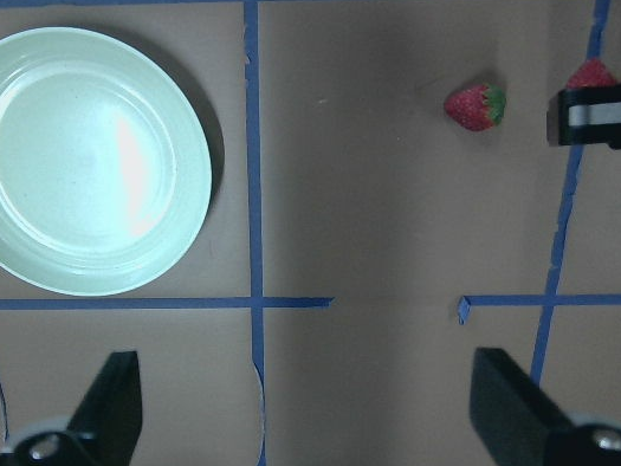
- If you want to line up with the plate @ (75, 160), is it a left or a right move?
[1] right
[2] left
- 2
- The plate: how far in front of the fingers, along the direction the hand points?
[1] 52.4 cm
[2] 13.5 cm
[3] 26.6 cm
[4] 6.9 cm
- 3
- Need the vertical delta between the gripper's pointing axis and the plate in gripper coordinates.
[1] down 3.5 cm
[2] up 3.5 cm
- 2
